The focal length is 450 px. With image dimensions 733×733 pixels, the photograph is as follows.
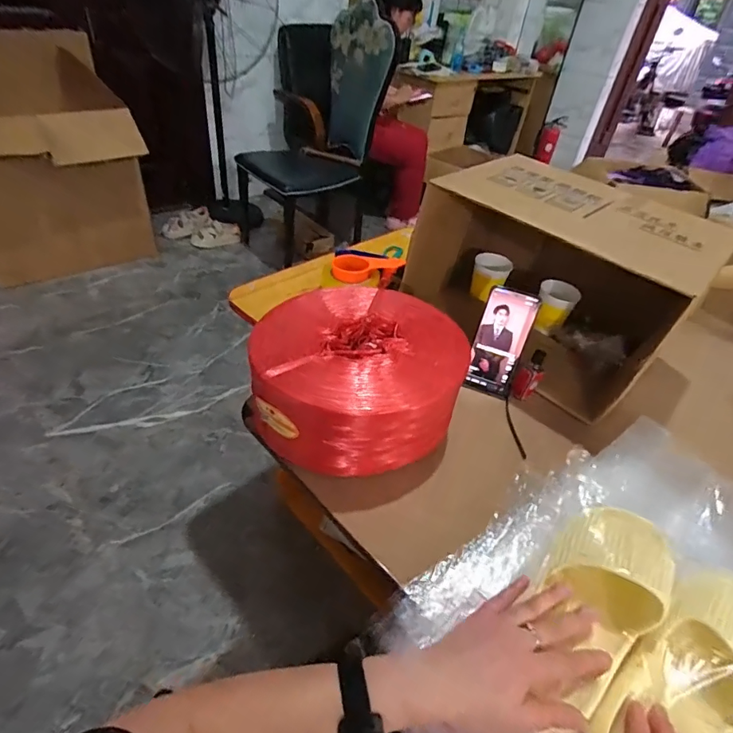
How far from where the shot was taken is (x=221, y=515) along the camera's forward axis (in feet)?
4.054

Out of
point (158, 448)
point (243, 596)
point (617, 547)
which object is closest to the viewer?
point (617, 547)

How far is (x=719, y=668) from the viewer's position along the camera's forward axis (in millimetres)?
387

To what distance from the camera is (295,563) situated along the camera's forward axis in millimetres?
1163

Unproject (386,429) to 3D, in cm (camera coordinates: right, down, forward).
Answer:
(2.4, 8.1, 58.2)

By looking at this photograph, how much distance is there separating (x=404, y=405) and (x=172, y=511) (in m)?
0.990

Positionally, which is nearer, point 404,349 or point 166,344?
point 404,349

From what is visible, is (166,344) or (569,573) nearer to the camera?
(569,573)

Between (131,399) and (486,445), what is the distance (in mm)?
1310

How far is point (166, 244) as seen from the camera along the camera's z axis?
2.265m

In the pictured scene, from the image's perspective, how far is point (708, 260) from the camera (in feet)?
2.071

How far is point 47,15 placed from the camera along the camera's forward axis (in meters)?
1.781

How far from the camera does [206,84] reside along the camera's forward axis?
7.344ft

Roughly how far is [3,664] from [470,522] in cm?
108.3

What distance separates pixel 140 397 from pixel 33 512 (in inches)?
18.95

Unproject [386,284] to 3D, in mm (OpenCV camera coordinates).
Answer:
(39, -169, 943)

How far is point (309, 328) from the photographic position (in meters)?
0.631

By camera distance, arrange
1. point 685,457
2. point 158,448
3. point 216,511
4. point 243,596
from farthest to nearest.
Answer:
point 158,448 → point 216,511 → point 243,596 → point 685,457

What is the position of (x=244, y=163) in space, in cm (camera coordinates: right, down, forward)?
(-60.3, -99.0, 223.7)

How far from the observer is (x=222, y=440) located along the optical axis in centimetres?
142.8

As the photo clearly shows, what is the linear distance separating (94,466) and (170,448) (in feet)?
0.687

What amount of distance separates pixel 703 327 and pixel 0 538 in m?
1.650

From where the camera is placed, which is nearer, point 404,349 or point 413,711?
point 413,711
